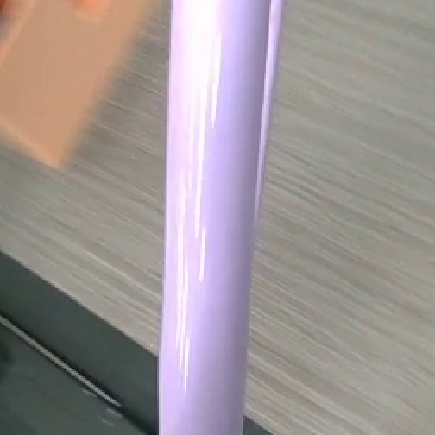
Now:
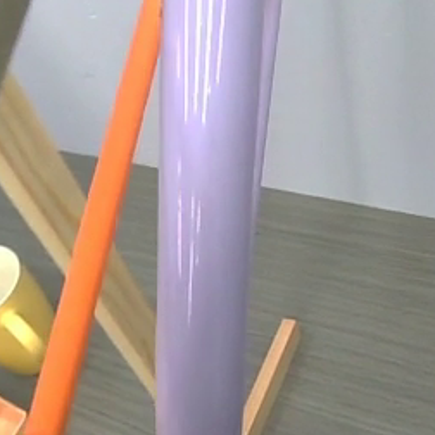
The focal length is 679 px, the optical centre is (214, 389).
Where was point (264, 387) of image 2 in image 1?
out of view
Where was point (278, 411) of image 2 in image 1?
out of view
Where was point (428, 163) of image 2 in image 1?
out of view
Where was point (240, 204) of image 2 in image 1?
moved
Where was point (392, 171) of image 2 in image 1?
out of view
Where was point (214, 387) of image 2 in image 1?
moved
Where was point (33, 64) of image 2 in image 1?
out of view
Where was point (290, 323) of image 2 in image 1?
out of view
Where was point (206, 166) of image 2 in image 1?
moved
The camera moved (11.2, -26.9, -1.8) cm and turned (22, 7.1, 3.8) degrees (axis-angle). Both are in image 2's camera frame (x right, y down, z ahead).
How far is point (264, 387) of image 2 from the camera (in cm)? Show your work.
In image 1: out of view, so can't triangulate
Depth ≈ 52.3 cm
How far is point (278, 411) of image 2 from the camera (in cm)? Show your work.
In image 1: out of view, so can't triangulate
Depth ≈ 53.2 cm
